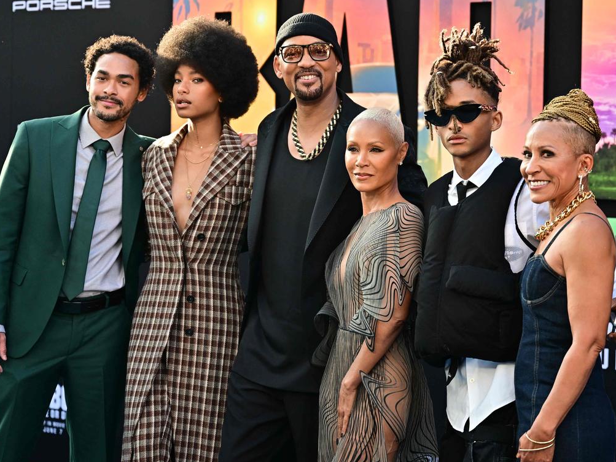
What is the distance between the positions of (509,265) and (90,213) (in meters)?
2.03

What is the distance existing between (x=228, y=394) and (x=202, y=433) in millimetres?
266

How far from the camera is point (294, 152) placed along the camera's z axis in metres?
3.41

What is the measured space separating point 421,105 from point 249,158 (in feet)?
4.84

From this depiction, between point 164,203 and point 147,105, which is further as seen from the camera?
point 147,105

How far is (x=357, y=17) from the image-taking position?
4.79 meters

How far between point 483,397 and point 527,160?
0.83m

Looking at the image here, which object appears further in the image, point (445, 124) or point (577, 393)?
point (445, 124)

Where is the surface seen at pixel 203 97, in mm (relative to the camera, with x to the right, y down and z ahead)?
(-503, -643, 3718)

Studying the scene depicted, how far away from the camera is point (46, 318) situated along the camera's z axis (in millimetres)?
3632

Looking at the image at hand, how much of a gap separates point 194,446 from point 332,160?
146 centimetres

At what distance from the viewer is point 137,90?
399 centimetres

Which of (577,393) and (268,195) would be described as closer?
(577,393)

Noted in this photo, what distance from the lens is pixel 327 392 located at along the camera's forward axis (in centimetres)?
296

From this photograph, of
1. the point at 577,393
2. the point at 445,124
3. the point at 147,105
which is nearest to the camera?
the point at 577,393

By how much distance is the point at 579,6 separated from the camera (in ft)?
14.4

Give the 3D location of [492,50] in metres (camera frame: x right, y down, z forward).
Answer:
(0.69, -0.68, 2.91)

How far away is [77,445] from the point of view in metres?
3.71

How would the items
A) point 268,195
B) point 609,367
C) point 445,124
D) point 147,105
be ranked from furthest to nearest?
point 147,105 > point 609,367 > point 268,195 > point 445,124

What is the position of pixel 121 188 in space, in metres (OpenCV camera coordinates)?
(-0.92, -0.21, 3.80)

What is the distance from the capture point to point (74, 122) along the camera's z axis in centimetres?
386

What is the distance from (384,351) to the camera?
2.80 meters

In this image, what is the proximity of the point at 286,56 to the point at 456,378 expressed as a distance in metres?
1.57
